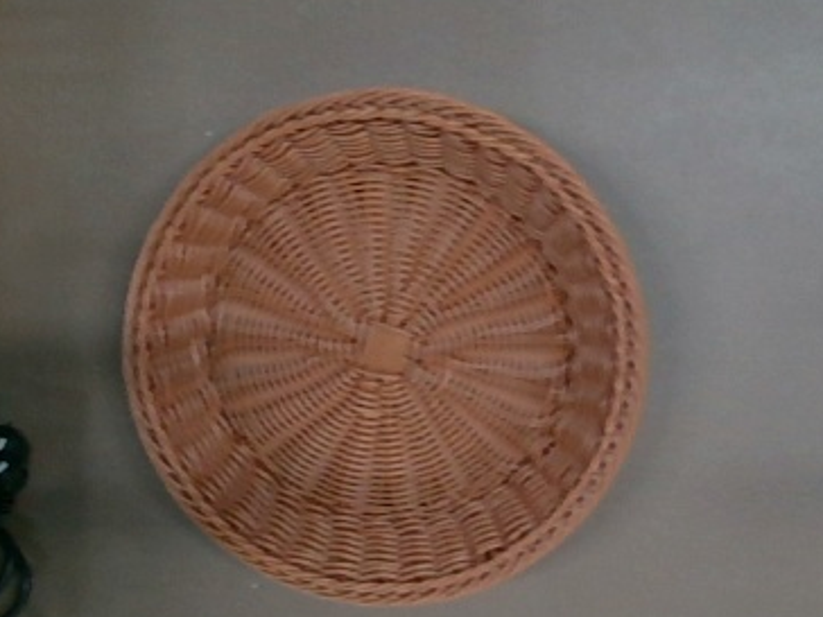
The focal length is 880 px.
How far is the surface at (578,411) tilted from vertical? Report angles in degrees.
35
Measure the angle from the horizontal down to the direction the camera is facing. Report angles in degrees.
83
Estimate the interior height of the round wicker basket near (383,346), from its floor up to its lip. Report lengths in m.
0.04
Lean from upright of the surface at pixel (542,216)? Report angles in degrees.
31
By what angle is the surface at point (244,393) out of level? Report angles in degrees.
3
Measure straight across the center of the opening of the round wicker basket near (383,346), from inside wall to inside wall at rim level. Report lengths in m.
0.27
